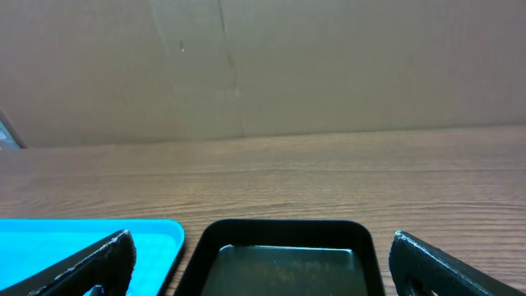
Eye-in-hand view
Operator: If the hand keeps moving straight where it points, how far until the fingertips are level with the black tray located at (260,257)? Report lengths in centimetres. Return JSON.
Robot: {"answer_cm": 16.2}
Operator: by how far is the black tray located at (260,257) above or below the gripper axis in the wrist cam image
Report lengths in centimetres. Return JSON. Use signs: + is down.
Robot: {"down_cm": 18.0}
